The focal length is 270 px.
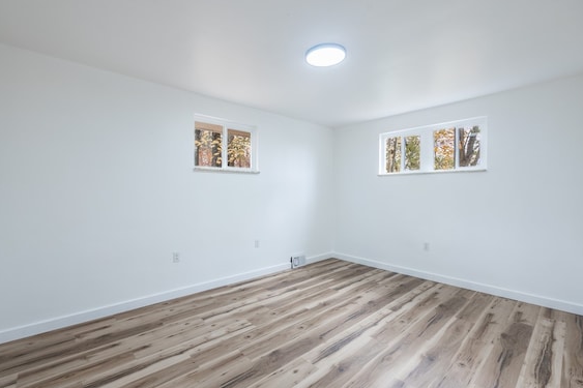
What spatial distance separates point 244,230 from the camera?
3.71 metres

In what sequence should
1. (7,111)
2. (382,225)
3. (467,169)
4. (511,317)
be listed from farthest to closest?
(382,225) > (467,169) > (511,317) > (7,111)

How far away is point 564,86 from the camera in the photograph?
9.65ft

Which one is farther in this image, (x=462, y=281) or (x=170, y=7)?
(x=462, y=281)

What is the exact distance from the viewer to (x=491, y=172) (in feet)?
11.1

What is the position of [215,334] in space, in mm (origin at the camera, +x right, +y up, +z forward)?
(-666, -1227, 2278)

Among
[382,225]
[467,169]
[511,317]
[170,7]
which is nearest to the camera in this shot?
[170,7]

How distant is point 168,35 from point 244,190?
2.09 m

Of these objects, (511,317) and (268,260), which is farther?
(268,260)

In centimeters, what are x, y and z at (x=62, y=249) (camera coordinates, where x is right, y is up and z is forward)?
(-208, -51, 230)

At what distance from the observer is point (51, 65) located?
2.25m

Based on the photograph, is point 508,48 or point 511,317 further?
point 511,317

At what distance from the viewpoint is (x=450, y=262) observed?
3700mm

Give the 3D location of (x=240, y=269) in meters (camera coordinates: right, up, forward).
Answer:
(-0.72, -1.05, 3.67)

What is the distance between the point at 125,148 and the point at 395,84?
296 cm

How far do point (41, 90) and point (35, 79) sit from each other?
0.10 meters

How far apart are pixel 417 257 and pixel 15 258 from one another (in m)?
4.58

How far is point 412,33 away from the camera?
207cm

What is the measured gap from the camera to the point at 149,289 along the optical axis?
9.27ft

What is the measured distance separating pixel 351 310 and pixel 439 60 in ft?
8.39

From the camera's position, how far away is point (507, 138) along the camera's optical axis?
10.7 feet

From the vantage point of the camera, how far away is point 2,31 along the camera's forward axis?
188cm

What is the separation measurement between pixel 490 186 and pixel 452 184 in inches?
16.4
